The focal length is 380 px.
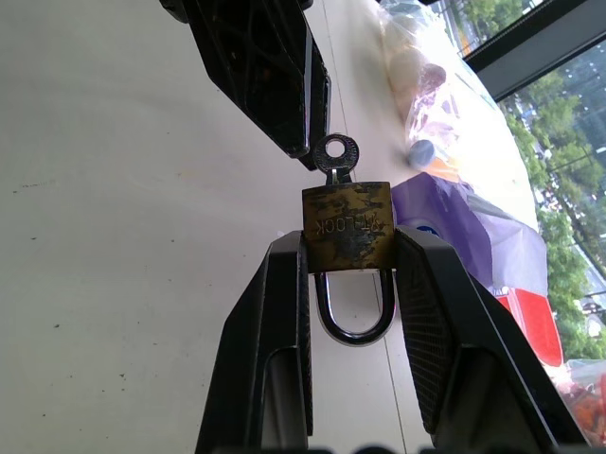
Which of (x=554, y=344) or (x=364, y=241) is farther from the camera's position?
(x=554, y=344)

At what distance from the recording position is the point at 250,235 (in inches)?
9.14

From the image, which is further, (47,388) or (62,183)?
(62,183)

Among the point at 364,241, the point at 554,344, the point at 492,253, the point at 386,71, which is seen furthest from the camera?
the point at 386,71

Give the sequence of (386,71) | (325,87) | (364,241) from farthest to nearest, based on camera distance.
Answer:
1. (386,71)
2. (325,87)
3. (364,241)

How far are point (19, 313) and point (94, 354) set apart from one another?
31 mm

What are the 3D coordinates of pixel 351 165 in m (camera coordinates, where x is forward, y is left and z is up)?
(0.105, -0.015, 0.017)

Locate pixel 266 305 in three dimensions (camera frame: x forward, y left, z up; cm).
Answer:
(6.8, 0.6, -1.4)

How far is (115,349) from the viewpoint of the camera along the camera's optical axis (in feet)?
0.512

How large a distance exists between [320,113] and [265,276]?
0.208 feet

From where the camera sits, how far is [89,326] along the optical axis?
0.503 ft

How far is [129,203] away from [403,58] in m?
0.378

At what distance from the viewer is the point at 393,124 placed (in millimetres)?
440

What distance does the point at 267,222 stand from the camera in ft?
0.806

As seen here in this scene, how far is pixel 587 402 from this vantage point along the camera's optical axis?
12.77 inches

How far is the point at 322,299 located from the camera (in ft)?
0.323

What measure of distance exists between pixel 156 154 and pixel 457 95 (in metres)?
0.342

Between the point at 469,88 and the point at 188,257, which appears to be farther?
the point at 469,88

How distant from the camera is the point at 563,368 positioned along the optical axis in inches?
13.72

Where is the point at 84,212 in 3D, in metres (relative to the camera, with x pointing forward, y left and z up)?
(0.173, 0.099, 0.006)

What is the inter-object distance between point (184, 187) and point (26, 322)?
4.00 inches

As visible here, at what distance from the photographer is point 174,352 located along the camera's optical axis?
6.76 inches
